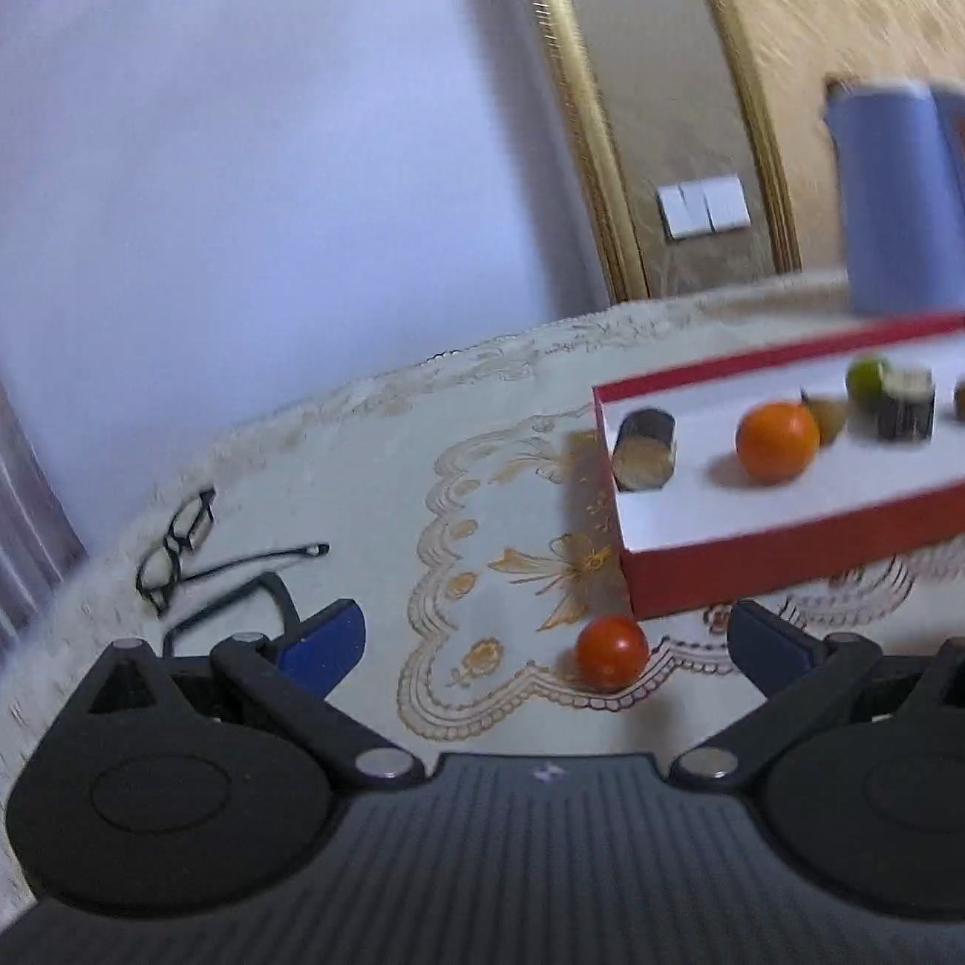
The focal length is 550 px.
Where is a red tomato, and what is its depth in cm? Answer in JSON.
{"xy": [610, 648], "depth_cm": 17.9}
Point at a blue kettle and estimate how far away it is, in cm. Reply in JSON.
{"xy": [916, 239], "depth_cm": 38.6}
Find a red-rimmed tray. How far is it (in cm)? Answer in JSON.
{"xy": [911, 500], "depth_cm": 17.9}
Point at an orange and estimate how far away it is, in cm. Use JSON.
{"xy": [779, 433], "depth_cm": 25.2}
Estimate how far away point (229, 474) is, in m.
0.519
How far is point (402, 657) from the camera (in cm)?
22.6
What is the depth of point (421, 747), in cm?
17.8
